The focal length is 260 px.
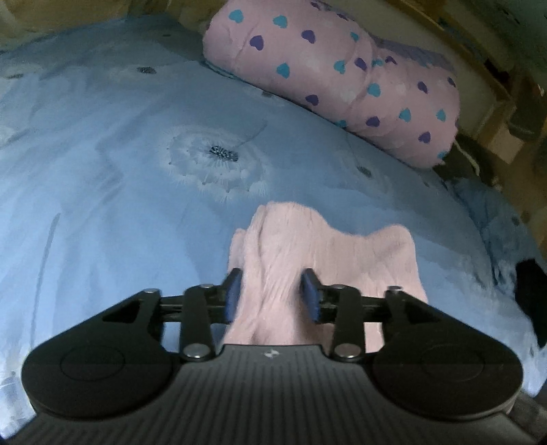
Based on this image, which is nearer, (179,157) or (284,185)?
(179,157)

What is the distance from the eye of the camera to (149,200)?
0.24 m

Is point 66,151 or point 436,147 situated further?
point 436,147

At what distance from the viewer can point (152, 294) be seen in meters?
0.09

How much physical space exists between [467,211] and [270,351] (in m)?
1.02

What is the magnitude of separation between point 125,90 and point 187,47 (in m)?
0.61

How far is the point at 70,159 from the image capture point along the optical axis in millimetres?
229

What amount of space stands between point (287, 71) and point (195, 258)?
60.0 cm

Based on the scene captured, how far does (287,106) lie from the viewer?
2.185ft

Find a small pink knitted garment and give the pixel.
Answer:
(308, 246)

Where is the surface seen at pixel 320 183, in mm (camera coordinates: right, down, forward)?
(78, -53, 423)

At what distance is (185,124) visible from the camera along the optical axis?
0.38 meters

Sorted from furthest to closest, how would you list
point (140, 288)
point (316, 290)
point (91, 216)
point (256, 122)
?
point (256, 122)
point (91, 216)
point (140, 288)
point (316, 290)

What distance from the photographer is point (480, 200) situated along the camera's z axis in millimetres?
757

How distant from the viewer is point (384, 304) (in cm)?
9.5

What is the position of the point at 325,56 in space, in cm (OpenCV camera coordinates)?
(13.9, -43.0, 59.1)

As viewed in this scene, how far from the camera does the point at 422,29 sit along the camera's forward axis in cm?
84.8

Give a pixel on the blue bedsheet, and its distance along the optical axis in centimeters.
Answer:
(120, 171), 25.4 centimeters

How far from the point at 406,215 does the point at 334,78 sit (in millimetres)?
411
